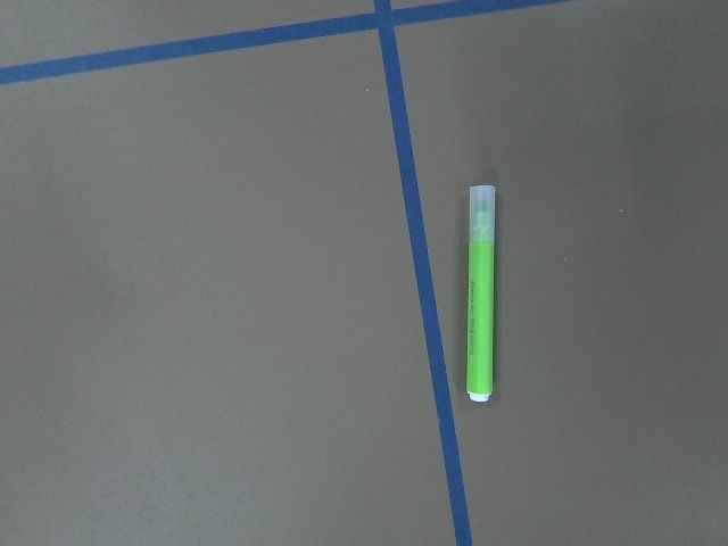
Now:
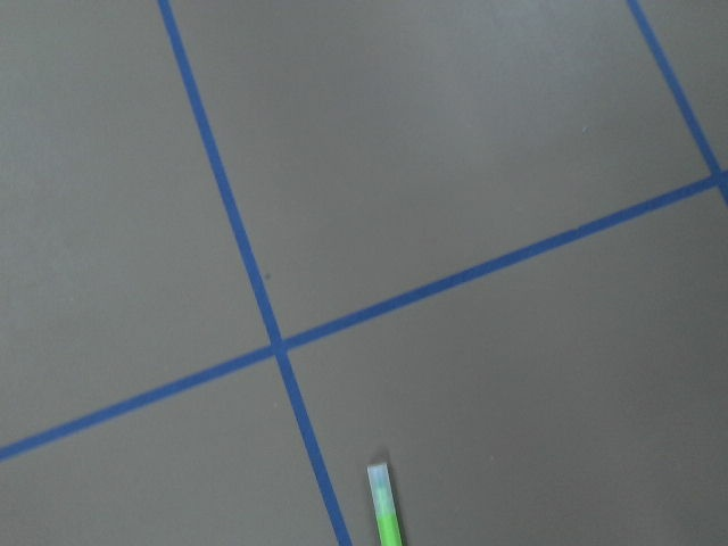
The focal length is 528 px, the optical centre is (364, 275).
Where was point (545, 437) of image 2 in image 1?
[689, 196]
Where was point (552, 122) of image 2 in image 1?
out of view
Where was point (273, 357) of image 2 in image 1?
[376, 30]
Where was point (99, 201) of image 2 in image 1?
out of view
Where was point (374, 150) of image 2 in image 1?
out of view
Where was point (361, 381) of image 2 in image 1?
[481, 83]
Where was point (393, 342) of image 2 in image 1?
[531, 42]
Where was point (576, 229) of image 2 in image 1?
out of view
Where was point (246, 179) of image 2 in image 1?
out of view
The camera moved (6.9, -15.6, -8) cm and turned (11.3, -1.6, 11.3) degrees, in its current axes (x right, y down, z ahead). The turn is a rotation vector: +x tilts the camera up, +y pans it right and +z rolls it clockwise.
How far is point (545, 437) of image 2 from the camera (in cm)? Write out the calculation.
Match in image 1: (689, 196)
Lens distortion: small
Corrected for the turn = (689, 196) rotated by (-11.3, 1.6, -11.3) degrees = (691, 236)
Disparity in y = 236 - 437 = -201 px
Pixels from centre = 236 - 275 = -39 px
Depth = (focal length * move down - pixels from centre * move ahead) / disparity = (528 * (-15.6) - (-39) * (-8)) / (-201) = (-8236.8 - 312) / (-201) = -8548.8 / (-201) = 42.5 cm
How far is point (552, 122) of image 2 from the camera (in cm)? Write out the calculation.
Match in image 1: out of view, so can't triangulate
Depth by eye: about 46.7 cm
